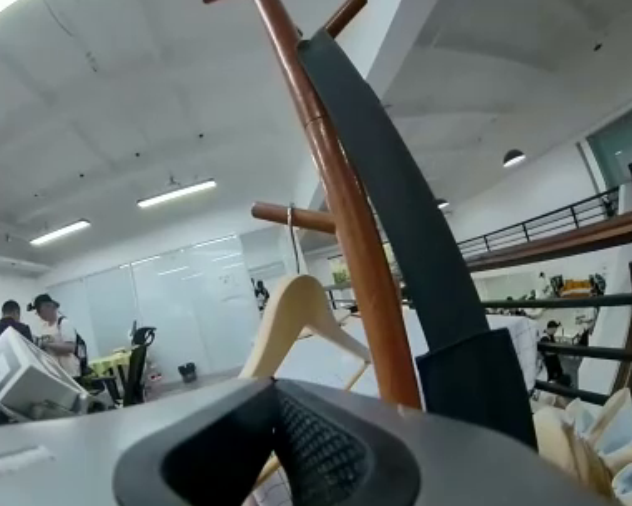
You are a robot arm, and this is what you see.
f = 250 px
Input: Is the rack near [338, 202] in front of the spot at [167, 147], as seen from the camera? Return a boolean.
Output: true
